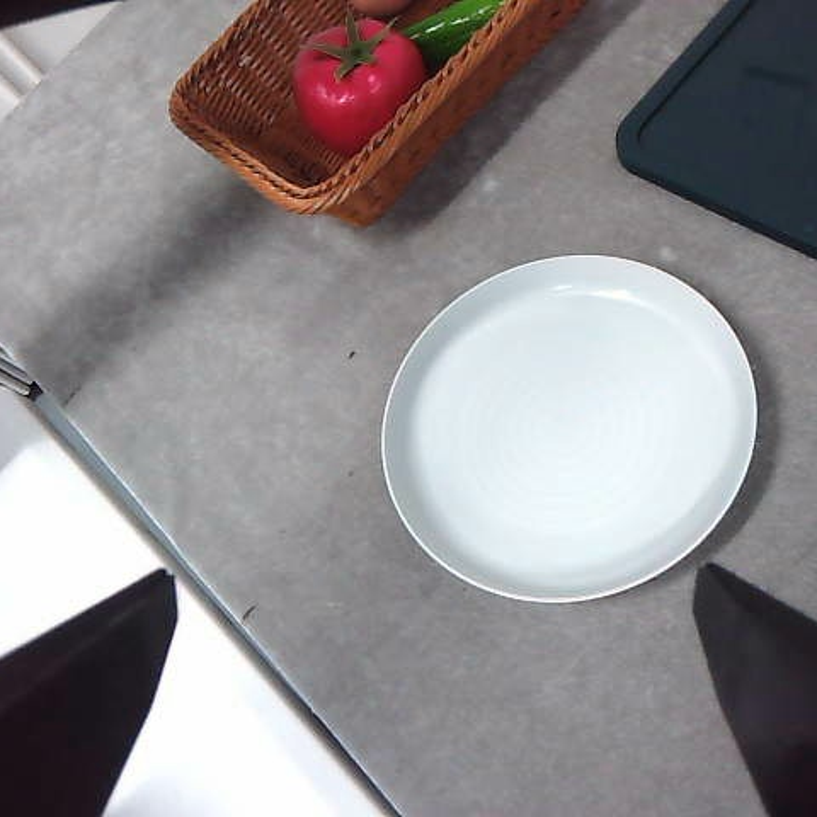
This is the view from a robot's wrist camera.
The camera's distance to the white plate at (x=567, y=428) comes out to 0.391 m.
Of the brown wicker basket at (x=271, y=143) and the dark flat tray at (x=805, y=138), the one in front from the camera's view is the dark flat tray.
The picture puts the glossy red tomato at (x=356, y=87) at a depth of 0.460 m.
From the image, the width of the white plate at (x=567, y=428) is estimated at 0.185 m.
